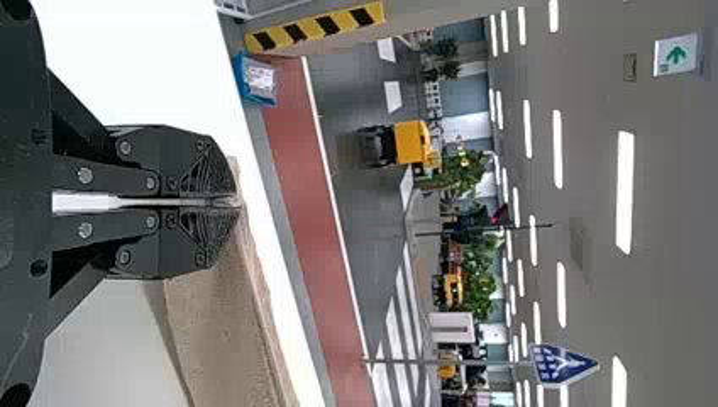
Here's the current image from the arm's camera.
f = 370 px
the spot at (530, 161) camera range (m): 8.14
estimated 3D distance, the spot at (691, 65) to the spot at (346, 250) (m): 2.84
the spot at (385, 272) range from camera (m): 4.90
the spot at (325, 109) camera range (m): 3.34
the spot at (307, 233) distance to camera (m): 2.63
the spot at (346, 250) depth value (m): 3.42
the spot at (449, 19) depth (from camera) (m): 2.26
